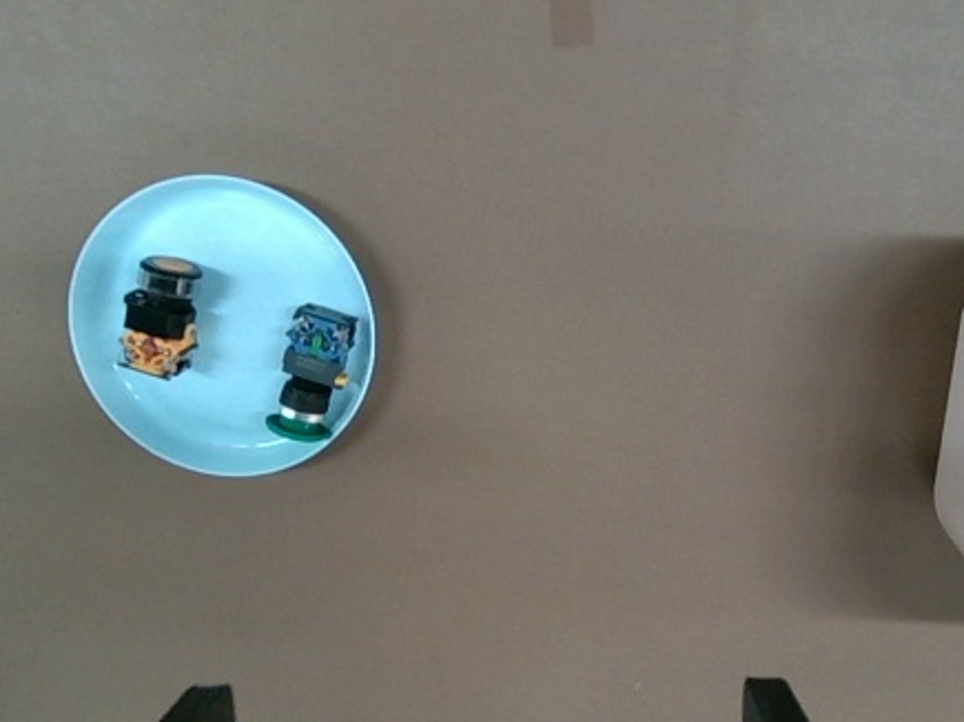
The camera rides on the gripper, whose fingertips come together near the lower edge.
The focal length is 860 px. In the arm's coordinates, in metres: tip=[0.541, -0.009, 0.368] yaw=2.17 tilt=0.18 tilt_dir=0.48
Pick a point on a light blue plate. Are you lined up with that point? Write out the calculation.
Light blue plate: at (269, 258)
Going straight down, the gripper lands at: (545, 316)
Offset right in the picture ≈ -0.167 m
Offset up in the picture ≈ 0.040 m
Picture right, in the arm's axes = (cos(yaw), sin(yaw)) = (cos(2.17), sin(2.17)) = (-0.564, 0.826)
Picture up, in the arm's axes = (-sin(yaw), cos(yaw)) = (-0.826, -0.564)
Move = offset right × picture right + offset up × picture up = -0.167 × (-0.564, 0.826) + 0.040 × (-0.826, -0.564) = (0.061, -0.161) m
Goal = tip + move = (0.541, -0.009) + (0.061, -0.161) = (0.602, -0.170) m
Distance to move = √(0.061² + (-0.161)²) = 0.172 m
Lined up (within 0.02 m)? 0.172 ≥ 0.02, so no
